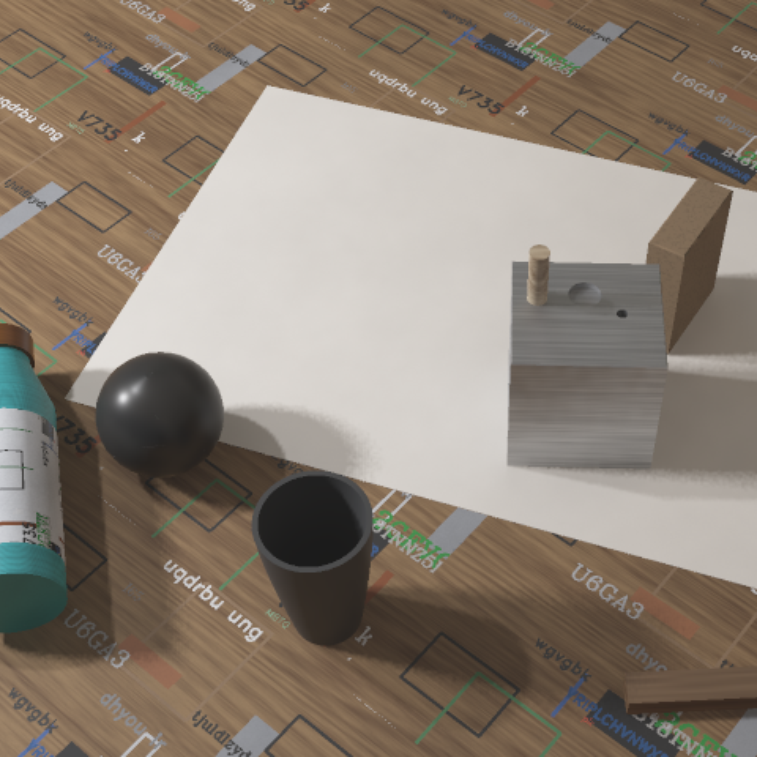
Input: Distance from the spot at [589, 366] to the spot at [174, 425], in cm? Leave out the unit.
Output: 18
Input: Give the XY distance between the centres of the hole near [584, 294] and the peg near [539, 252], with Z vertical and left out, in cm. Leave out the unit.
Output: 2
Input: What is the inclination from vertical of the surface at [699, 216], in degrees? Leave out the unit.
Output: 89
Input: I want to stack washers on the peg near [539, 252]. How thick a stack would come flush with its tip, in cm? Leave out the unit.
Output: 3
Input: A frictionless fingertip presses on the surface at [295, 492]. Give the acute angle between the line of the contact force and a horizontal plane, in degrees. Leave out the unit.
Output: 4
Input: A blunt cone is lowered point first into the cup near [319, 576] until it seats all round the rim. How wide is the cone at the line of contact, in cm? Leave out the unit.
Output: 4
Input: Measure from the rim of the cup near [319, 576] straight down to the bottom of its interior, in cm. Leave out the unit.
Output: 7
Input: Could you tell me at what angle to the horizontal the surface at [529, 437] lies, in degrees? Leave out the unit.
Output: 90
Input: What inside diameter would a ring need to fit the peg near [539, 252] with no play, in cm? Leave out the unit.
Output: 1
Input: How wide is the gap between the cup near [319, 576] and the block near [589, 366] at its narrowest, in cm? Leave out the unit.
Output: 9
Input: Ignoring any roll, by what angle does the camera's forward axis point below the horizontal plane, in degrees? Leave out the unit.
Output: 51
